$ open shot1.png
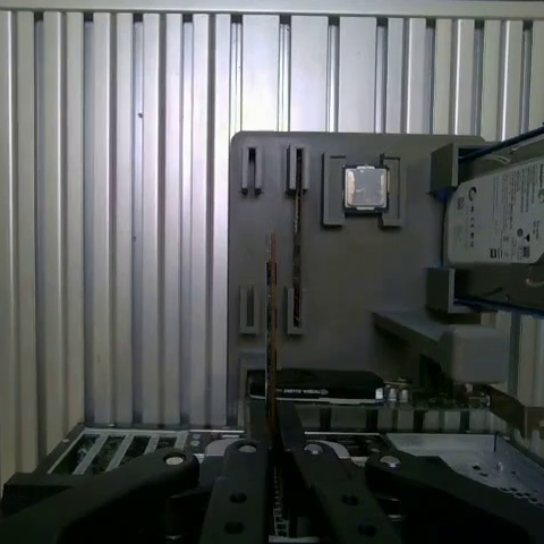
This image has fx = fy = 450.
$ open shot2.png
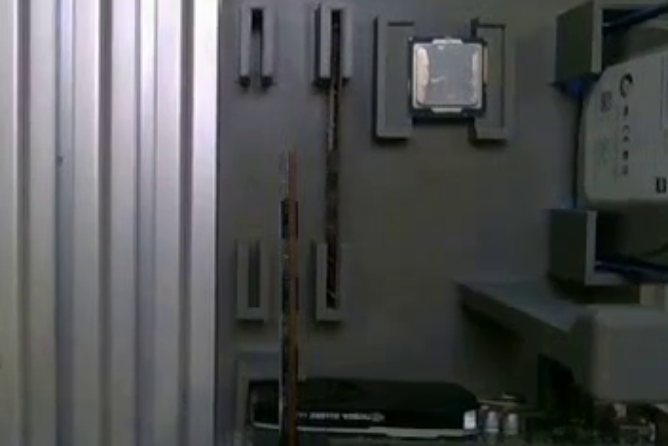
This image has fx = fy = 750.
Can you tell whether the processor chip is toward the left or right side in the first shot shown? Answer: right
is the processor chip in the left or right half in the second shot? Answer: right
